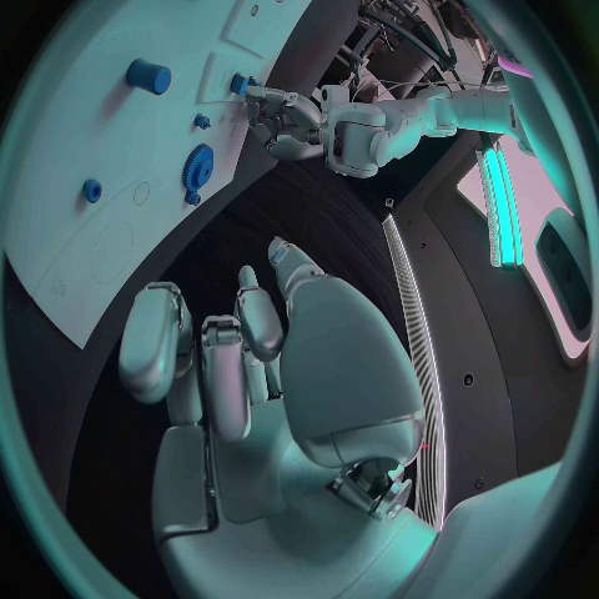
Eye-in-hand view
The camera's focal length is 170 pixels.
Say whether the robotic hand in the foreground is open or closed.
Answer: Open, with fingers partly bent
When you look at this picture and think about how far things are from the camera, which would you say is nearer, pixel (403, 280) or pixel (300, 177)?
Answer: Going with pixel (300, 177).
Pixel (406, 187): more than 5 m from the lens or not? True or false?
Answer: False
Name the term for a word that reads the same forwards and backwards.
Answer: Palindrome
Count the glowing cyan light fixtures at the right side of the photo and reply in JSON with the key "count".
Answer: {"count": 1}
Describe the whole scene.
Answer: A pale robotic hand fills the foreground of a round, fisheye view, while another robotic arm reaches towards a white board from the top right. Several blue parts, including a toothed wheel, are on the board. The surroundings are mostly dark, with a glowing cyan light and a striped bright strip on the right.
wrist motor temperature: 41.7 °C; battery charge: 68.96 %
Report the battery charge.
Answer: 68.96 %
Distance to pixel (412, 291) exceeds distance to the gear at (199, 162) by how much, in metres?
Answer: Just about 1.47 m.
